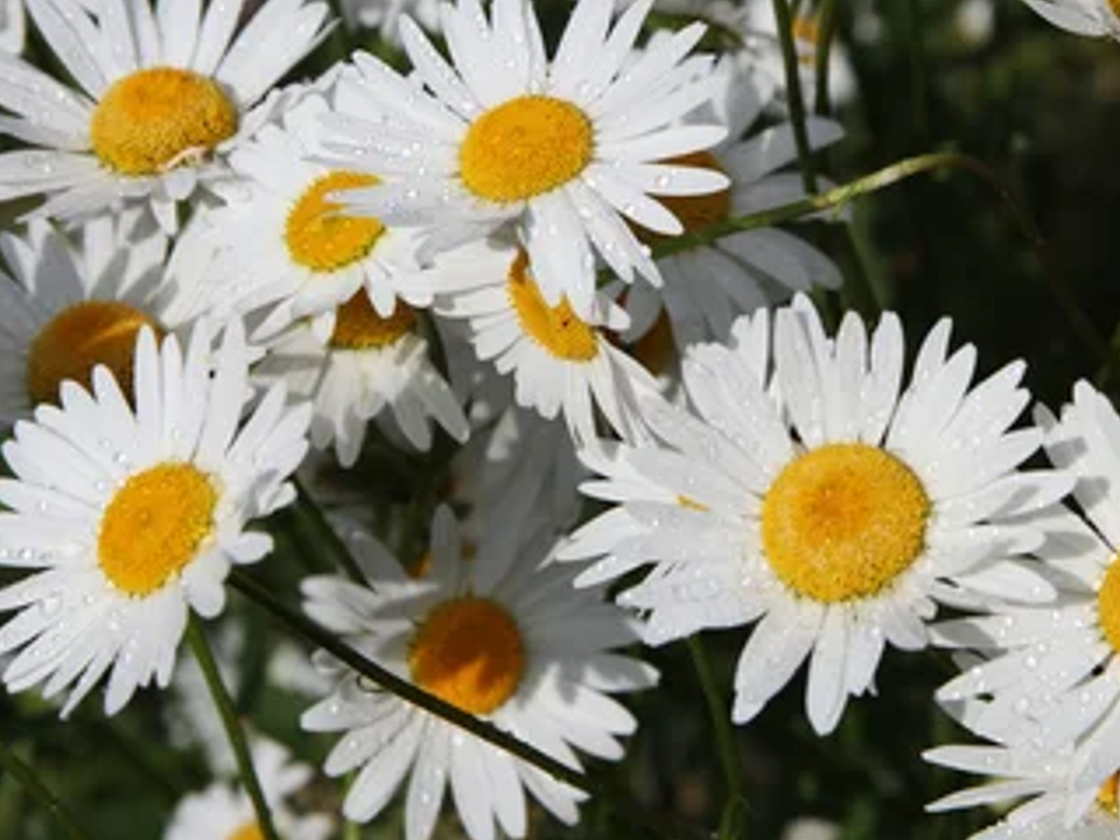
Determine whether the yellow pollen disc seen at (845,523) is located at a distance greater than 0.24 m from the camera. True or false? True.
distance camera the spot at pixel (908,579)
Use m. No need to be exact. 0.35 m.
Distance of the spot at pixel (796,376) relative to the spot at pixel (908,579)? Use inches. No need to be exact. 1 in.
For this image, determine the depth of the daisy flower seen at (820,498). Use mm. 359 mm.
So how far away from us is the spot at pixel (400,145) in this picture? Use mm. 368 mm.
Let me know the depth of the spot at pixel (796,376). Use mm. 363 mm.
